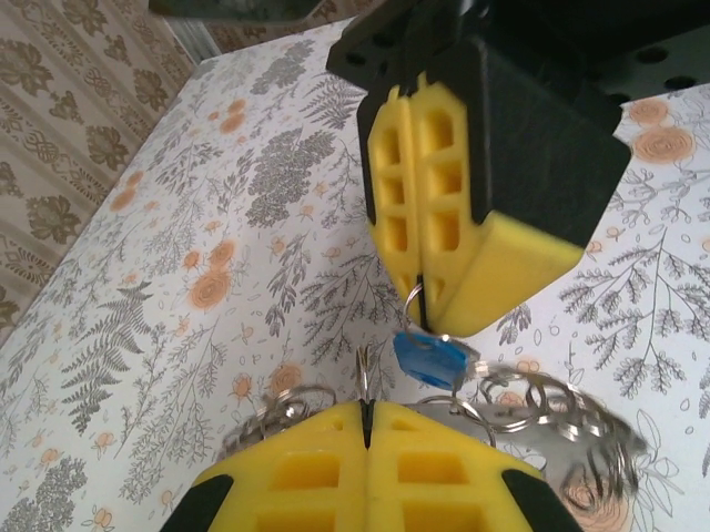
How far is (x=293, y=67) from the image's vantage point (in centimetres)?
62.3

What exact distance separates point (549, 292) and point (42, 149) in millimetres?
641

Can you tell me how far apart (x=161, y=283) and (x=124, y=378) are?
0.341 feet

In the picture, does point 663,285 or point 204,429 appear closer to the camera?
point 663,285

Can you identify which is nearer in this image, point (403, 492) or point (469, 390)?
point (403, 492)

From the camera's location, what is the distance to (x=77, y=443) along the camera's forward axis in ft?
1.199

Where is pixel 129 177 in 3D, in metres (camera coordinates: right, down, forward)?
(-0.328, -0.127, 0.613)

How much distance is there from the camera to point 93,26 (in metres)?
0.635

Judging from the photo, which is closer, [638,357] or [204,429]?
[638,357]

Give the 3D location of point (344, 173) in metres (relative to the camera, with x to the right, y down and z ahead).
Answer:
(-0.015, -0.095, 0.442)

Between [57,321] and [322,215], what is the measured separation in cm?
32.6

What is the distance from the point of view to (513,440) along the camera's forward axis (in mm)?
246

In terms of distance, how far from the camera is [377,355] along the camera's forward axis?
12.23 inches

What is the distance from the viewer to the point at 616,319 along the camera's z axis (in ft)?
0.868

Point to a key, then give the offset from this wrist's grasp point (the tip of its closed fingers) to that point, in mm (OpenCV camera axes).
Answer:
(427, 359), offset (18, -8, 28)

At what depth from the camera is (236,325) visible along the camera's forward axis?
1.235 ft

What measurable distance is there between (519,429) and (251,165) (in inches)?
16.05

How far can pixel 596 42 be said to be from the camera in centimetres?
10.6
